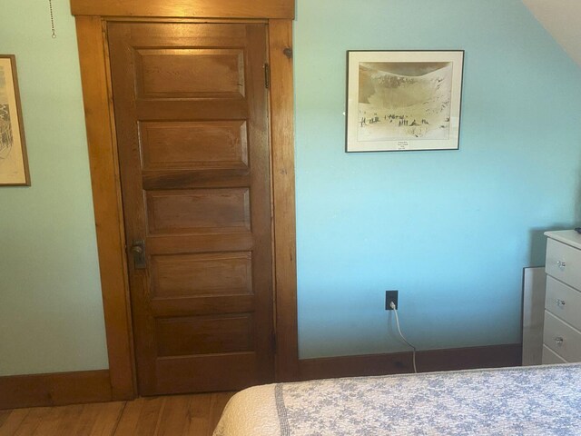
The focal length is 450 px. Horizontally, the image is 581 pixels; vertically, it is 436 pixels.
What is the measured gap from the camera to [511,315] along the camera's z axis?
257cm

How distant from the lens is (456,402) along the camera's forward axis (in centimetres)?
126

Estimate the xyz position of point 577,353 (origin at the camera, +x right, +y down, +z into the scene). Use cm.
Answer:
(136, 64, 212)

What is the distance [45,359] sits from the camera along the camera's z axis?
7.63ft

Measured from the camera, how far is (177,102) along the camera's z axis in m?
2.16

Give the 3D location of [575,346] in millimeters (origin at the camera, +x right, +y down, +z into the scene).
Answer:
(1350, 609, 2133)

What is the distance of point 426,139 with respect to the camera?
2.29m

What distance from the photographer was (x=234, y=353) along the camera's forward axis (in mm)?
2439

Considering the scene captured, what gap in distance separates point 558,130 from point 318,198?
1337 millimetres

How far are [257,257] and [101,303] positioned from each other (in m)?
0.83

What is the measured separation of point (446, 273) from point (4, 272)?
2279 millimetres

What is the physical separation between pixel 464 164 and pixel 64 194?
203cm

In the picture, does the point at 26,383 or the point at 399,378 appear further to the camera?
the point at 26,383

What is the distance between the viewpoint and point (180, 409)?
232 centimetres

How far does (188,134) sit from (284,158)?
19.0 inches

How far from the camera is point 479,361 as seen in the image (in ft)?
8.50

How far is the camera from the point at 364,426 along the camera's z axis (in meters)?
1.15

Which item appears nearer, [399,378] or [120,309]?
[399,378]

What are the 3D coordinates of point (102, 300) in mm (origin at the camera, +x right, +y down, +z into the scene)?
(-957, 418, 2285)

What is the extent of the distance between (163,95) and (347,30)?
0.94 m

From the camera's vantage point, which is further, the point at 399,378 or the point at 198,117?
the point at 198,117
